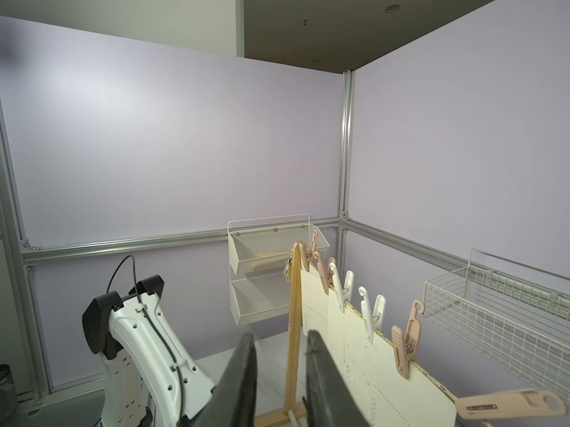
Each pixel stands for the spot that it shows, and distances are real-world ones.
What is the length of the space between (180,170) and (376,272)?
752mm

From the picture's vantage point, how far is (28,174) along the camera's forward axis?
0.591 m

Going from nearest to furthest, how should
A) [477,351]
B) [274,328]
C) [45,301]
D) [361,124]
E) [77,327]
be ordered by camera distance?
[477,351], [45,301], [77,327], [361,124], [274,328]

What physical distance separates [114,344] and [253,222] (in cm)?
53.7

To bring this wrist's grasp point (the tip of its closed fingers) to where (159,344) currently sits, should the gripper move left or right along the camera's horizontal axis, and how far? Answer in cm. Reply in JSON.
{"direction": "left", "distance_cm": 17.3}

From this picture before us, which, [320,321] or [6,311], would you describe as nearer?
[320,321]

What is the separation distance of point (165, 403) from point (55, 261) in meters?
0.610

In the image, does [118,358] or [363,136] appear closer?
[118,358]

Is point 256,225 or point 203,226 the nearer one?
point 203,226

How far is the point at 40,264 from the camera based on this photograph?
2.070ft

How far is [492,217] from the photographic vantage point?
550 millimetres

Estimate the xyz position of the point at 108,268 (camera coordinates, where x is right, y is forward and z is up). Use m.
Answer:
(-0.524, 0.700, -0.152)

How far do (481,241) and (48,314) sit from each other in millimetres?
1144

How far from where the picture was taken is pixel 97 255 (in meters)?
0.677

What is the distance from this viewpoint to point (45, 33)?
55.5 cm

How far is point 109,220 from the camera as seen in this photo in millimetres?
685

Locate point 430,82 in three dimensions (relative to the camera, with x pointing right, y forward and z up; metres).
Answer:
(0.388, 0.646, 0.327)

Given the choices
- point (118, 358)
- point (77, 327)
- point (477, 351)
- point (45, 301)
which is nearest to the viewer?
point (118, 358)

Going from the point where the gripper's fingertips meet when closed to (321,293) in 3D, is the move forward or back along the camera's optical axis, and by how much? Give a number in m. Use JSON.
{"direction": "forward", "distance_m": 0.330}

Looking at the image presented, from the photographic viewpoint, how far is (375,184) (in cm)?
85.8

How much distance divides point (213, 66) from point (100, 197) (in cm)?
49.1

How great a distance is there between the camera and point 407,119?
720 mm

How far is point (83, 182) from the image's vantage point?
2.107 feet

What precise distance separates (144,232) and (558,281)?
985 mm

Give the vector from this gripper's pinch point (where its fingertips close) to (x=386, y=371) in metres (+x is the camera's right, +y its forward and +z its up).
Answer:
(0.123, 0.198, -0.128)

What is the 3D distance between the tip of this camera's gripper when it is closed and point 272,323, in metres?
0.926

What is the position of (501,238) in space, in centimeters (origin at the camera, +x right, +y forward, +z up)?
(47.3, 53.8, -5.2)
